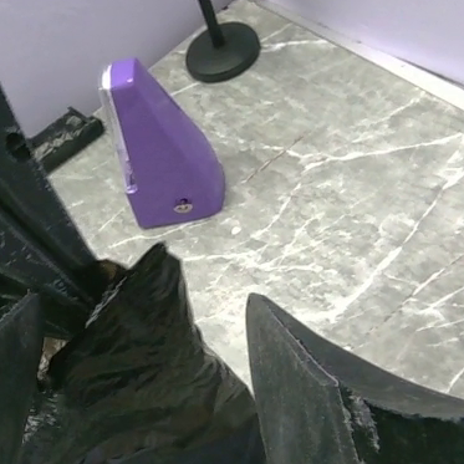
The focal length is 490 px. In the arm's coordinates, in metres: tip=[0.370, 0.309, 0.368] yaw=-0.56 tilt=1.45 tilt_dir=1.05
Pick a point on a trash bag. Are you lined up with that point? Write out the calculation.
Trash bag: pixel (128, 431)
Going straight down, the gripper lands at: (151, 311)
Error right in the image ≈ -0.016 m
Error up in the image ≈ -0.030 m
Image right, in the arm's axes = (cos(yaw), sin(yaw)) = (cos(-0.56), sin(-0.56)) = (0.847, -0.531)
Image up, in the arm's axes = (-sin(yaw), cos(yaw)) = (0.531, 0.847)
Move = error right × image right + error up × image up = -0.016 × (0.847, -0.531) + (-0.030) × (0.531, 0.847) = (-0.029, -0.017) m
Target = tip + move = (0.370, 0.309) + (-0.029, -0.017) = (0.341, 0.292) m
Distance to move = √((-0.029)² + (-0.017)²) = 0.034 m
Lined up (within 0.02 m)? 0.034 ≥ 0.02, so no
